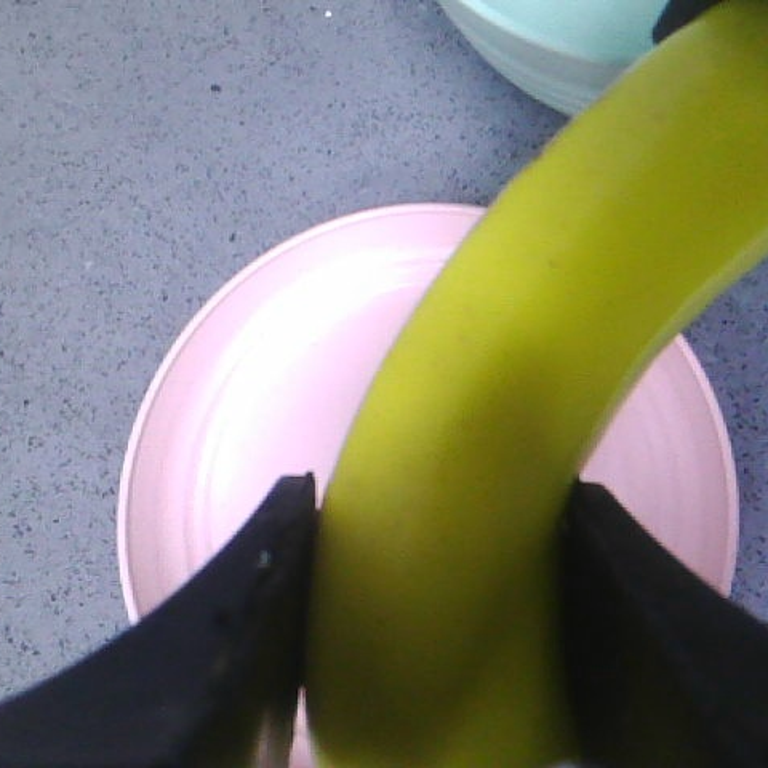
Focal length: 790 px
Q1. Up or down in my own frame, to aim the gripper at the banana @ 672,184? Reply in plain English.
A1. In the end effector's frame, the vertical direction toward the banana @ 672,184 is up.

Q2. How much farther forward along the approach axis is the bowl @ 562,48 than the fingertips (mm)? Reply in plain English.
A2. Along where the gripper points, the separation between its tips and the bowl @ 562,48 is 120 mm.

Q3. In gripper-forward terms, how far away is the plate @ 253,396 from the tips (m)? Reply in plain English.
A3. The remaining forward travel before the fingers are even with the plate @ 253,396 is 0.165 m.

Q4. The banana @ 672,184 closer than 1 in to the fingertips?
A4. No

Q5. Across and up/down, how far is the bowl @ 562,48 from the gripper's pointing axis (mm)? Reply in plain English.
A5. The in-plane displacement from the gripper axis to the bowl @ 562,48 amounts to 34 mm to the right and 73 mm up.

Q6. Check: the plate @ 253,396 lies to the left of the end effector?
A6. Yes

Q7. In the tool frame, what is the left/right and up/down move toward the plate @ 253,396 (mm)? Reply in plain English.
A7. In the end effector's frame, pointing the fingers straight at the plate @ 253,396 calls for a shift of 64 mm to the left and 43 mm down.

